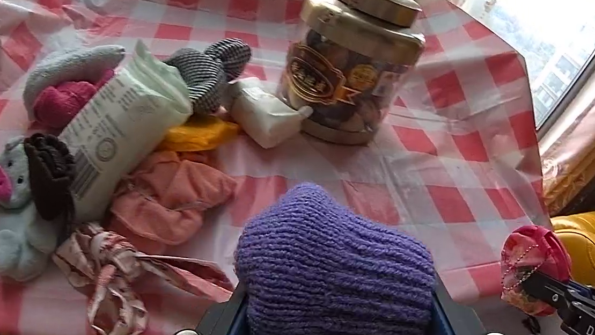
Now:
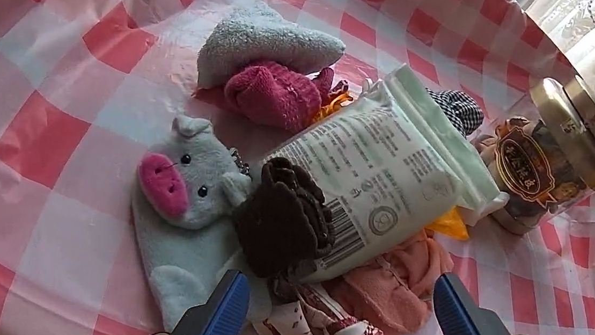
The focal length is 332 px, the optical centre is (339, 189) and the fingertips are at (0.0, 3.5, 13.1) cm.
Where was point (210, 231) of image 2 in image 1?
[29, 205]
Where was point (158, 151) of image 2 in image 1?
out of view
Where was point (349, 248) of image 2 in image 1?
[88, 178]
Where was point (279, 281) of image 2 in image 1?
[69, 225]
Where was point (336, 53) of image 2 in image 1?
[114, 56]
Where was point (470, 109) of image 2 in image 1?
[232, 47]
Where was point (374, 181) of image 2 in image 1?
[99, 124]
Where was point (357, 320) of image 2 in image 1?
[103, 232]
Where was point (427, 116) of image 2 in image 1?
[149, 65]
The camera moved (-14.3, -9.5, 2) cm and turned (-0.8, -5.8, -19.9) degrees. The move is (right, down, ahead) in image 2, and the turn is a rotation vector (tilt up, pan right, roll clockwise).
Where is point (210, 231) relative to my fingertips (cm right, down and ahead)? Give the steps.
In image 1: (29, 205)
Lens distortion: too large to triangulate
Estimated depth ≈ 17.6 cm
Right of the camera ≈ -7.3 cm
Down from the camera ≈ 2.3 cm
Offset = (right, down, depth) - fingertips = (-7.3, 2.3, 17.6) - (0.0, 3.5, 13.1) = (-7.3, -1.2, 4.5) cm
Between the fingers? no
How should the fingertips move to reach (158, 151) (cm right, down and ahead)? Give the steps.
In image 1: out of view, so can't triangulate
Estimated depth ≈ 16.5 cm
Right of the camera ≈ -10.1 cm
Down from the camera ≈ -2.2 cm
Offset = (right, down, depth) - fingertips = (-10.1, -2.2, 16.5) - (0.0, 3.5, 13.1) = (-10.1, -5.7, 3.4) cm
Between the fingers? no
